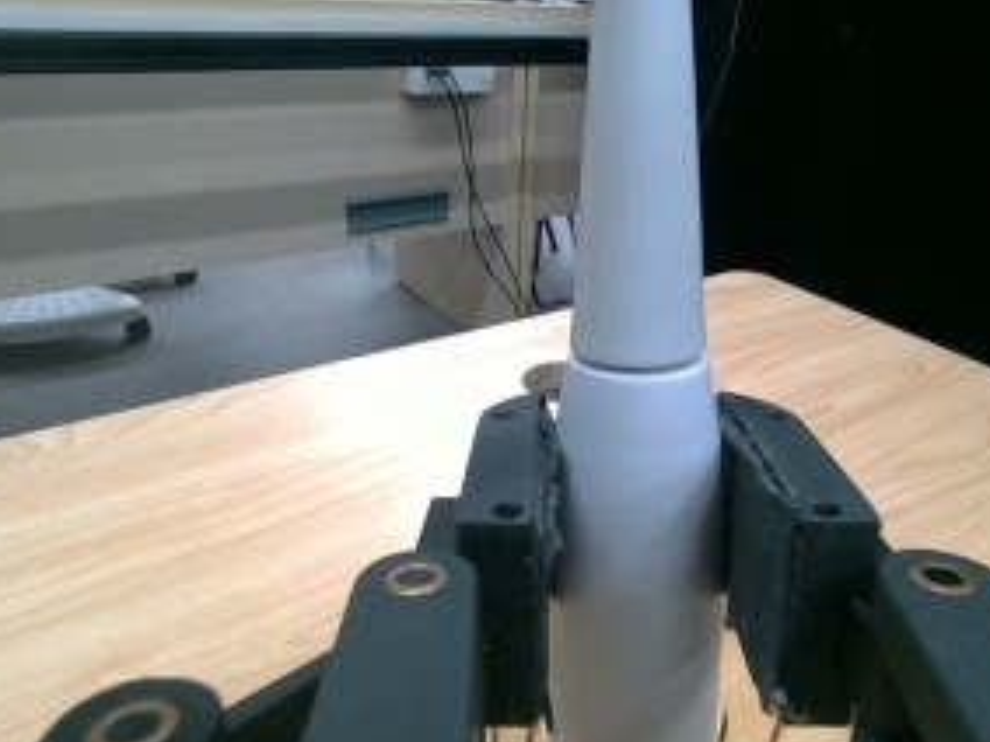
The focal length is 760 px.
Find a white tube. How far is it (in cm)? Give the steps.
Position in the image: (638, 600)
Edges: (561, 416), (715, 416)
Size in pixels = 715 − 561 = 154 px
Physical size ≈ 1.9 cm
Depth = focal length × physical size / size in pixels = 760 × 1.9 / 154 = 9.4 cm
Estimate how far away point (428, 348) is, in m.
0.455
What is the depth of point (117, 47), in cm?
81.9
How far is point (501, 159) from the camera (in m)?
1.511
